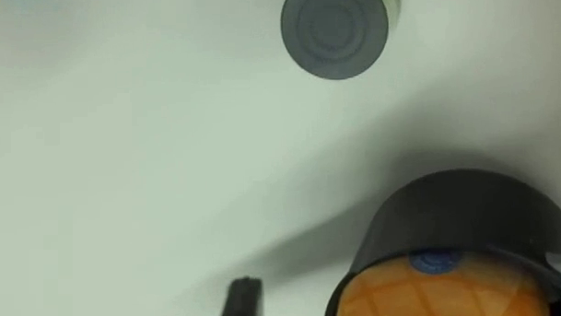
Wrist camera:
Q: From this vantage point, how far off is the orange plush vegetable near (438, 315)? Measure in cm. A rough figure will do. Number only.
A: 25
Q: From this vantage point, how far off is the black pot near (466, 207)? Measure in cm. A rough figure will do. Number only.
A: 29
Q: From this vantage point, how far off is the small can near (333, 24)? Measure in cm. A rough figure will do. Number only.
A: 27
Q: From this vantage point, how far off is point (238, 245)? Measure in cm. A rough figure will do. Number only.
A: 39
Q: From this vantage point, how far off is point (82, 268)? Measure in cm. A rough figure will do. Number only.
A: 42
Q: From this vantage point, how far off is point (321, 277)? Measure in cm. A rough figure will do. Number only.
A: 39
